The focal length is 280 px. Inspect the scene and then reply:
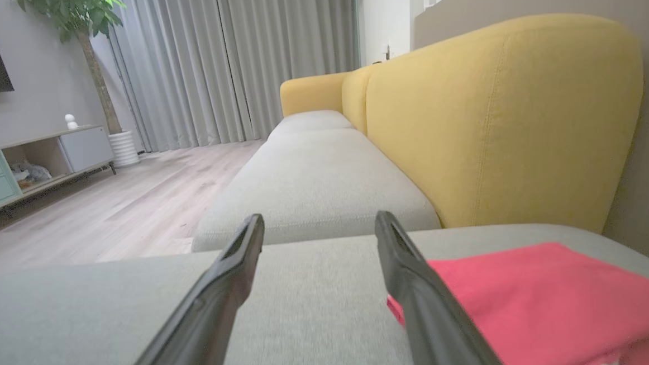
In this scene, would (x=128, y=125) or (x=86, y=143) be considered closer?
(x=86, y=143)

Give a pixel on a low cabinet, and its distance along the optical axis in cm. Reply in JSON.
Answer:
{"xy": [25, 161], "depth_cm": 200.9}

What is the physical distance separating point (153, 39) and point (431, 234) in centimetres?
403.5

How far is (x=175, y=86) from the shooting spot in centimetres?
346.0

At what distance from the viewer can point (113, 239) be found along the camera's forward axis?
1.334 m

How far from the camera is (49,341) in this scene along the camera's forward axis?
0.871 ft

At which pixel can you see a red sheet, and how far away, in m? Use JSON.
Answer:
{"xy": [538, 306], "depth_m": 0.200}

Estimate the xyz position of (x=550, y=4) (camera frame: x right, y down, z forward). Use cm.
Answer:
(55.2, -43.5, 68.4)

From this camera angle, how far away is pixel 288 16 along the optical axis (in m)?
3.309

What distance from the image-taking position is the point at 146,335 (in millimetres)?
262

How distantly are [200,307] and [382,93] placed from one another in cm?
120.5

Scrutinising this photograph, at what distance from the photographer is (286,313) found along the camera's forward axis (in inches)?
10.79

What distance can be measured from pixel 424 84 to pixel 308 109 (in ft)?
7.182

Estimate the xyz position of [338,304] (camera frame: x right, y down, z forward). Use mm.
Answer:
(14, 128, 281)

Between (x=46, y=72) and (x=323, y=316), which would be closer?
(x=323, y=316)

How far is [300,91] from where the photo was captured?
9.074ft

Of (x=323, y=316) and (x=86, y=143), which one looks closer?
(x=323, y=316)

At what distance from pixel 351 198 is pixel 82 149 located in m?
2.747

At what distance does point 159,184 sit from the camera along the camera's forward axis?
218.8cm
